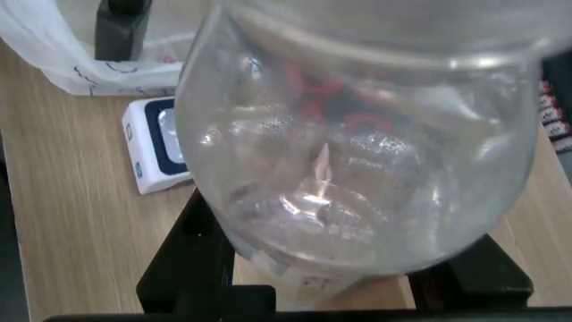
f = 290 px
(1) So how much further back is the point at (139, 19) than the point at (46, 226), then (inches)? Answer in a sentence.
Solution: The difference in camera distance, the point at (139, 19) minus the point at (46, 226), is 2.2in.
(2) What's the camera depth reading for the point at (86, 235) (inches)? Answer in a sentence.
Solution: In this image, the depth of the point at (86, 235) is roughly 11.1in.
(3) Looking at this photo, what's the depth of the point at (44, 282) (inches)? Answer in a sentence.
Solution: The camera is separated from the point at (44, 282) by 10.1in.
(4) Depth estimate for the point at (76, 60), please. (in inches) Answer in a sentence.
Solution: The camera's distance to the point at (76, 60) comes out to 10.6in.
